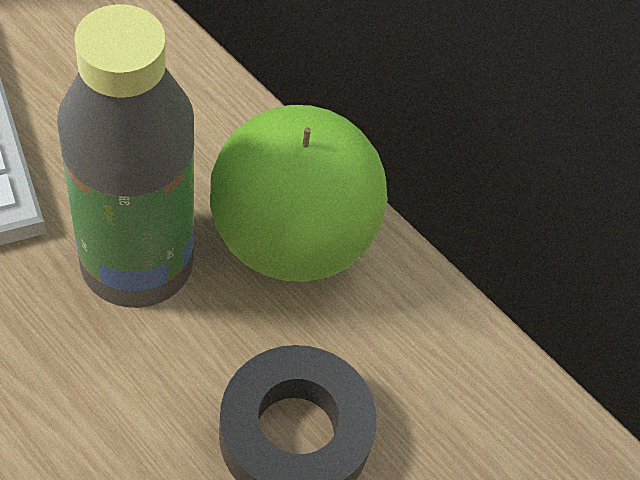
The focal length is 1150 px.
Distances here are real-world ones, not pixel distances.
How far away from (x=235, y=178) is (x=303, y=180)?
29mm

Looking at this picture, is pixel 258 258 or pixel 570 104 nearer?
pixel 258 258

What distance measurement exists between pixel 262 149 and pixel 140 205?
2.37 inches

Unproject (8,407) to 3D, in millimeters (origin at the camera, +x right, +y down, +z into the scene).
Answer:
(-126, 68, 464)

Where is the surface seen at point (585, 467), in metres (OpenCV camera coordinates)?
(0.110, 0.094, 0.474)

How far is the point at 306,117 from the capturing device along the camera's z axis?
1.545ft

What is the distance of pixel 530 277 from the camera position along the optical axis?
3.744 ft

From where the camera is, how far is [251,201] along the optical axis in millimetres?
458

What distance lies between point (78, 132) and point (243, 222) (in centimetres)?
8.5

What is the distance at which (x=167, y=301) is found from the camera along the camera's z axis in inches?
19.54

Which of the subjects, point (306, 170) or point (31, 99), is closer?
point (306, 170)

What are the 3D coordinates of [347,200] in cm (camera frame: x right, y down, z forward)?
(1.1, -1.6, 45.9)

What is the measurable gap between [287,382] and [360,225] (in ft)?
0.23

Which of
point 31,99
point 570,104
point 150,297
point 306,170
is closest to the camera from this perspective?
point 306,170

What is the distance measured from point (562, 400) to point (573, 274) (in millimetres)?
609

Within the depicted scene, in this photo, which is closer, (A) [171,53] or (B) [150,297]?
(B) [150,297]

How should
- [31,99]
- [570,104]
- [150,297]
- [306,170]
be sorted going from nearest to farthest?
[306,170], [150,297], [31,99], [570,104]

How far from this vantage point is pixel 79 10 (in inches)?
22.77

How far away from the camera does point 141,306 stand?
0.49m

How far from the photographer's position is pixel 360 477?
463 mm

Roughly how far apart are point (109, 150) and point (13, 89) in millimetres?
168

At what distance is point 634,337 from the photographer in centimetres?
106.4

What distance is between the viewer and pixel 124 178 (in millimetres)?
411
